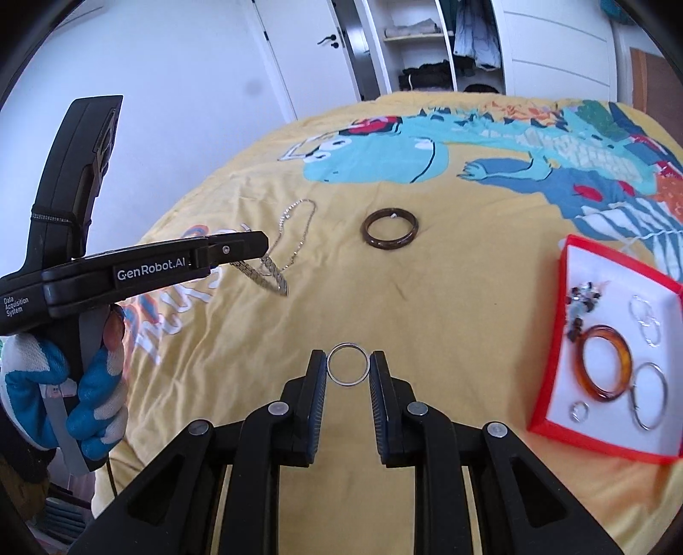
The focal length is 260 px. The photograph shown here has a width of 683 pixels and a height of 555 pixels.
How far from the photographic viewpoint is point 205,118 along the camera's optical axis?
4.404 ft

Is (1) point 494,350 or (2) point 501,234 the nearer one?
(1) point 494,350

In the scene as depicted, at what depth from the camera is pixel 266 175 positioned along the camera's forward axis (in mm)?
587

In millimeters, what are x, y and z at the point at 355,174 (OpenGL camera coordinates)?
(15, 219, -460)

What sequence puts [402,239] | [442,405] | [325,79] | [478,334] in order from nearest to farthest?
[442,405] → [478,334] → [402,239] → [325,79]

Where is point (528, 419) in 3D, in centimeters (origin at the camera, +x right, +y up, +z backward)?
(14.0, -10.0, -15.1)

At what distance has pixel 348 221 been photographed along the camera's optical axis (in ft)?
1.20

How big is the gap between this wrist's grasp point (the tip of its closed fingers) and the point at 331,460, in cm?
10.6

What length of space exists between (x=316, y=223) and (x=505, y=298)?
0.28 metres

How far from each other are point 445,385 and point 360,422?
0.07m

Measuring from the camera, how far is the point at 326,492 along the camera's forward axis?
0.514 ft

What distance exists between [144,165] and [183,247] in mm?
1636

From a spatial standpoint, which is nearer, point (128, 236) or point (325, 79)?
point (128, 236)

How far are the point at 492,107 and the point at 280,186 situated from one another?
2.544 ft

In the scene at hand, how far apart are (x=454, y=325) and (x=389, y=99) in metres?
1.02

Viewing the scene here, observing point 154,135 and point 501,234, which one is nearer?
point 501,234

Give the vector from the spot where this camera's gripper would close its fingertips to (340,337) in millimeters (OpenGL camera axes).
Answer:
(-8, -7, -122)

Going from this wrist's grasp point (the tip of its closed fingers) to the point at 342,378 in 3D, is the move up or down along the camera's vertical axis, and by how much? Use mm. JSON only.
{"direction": "down", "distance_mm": 39}

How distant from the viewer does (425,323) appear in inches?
9.33

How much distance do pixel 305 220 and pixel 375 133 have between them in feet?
1.27

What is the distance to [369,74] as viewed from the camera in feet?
4.69

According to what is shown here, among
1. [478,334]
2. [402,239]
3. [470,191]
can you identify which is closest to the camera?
[478,334]

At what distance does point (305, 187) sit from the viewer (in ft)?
1.57

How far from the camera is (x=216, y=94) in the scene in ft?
4.38

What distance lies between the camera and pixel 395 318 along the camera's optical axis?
9.82 inches

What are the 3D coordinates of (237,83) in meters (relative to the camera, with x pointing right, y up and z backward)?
(-0.867, 1.644, -1.467)

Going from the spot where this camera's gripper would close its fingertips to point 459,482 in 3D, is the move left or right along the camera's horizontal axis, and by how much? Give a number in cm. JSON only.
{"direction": "right", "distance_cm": 2.4}
